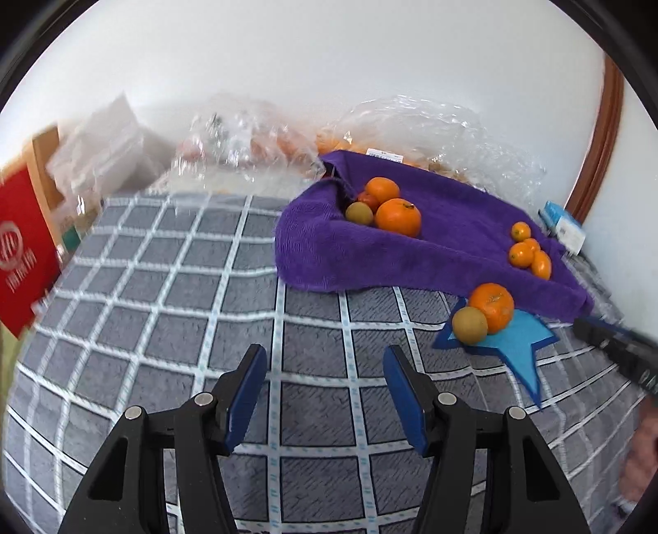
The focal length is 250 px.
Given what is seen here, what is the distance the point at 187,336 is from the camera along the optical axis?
0.13 metres

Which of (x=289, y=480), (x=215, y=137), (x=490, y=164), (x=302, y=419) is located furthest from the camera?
(x=490, y=164)

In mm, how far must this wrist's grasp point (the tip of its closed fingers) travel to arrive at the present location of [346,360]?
18

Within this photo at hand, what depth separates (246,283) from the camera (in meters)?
0.17

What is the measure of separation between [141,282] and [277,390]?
0.13 metres

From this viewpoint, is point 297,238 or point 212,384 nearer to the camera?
point 212,384

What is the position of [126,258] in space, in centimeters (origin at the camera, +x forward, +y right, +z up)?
(16.1, -16.5, 2.1)

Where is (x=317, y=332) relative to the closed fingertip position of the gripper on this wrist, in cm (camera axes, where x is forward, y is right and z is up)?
(1.9, -0.4, 0.6)

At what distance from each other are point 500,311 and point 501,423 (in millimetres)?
120

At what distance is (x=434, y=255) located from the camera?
0.562ft

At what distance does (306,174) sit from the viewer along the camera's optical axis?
248 millimetres

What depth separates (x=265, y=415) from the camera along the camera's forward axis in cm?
10.9

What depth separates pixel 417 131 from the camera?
14.14 inches

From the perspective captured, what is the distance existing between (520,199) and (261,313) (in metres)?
0.54

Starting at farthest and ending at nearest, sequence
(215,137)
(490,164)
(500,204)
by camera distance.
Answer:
(490,164) > (500,204) > (215,137)

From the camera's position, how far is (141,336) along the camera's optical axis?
123 mm

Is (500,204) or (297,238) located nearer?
(297,238)

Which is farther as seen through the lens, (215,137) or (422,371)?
(215,137)

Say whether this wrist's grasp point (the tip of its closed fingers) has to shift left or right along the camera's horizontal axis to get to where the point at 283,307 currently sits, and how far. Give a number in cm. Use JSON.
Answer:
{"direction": "left", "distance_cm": 2.6}

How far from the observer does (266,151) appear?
265mm

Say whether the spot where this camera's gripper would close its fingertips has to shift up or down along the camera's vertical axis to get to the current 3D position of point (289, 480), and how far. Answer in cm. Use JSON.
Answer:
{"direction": "down", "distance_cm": 5.3}

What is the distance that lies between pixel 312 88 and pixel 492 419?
49.4 cm

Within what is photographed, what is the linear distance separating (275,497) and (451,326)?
0.16 meters

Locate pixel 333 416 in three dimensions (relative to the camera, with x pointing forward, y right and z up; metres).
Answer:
(0.114, 0.004, -0.066)

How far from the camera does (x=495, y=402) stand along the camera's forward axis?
126 mm

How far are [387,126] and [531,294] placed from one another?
0.34 meters

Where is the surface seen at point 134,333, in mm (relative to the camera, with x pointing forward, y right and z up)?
(122, -119, -31)
